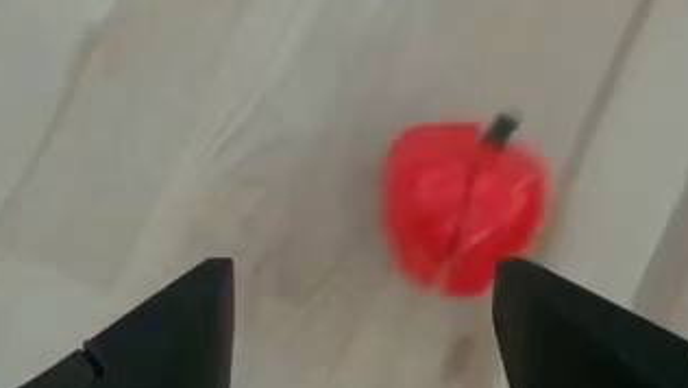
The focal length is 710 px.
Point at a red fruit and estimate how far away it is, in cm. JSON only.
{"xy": [462, 179], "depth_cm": 22.5}
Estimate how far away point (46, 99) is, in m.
0.268
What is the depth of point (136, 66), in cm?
26.9
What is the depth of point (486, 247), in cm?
22.8
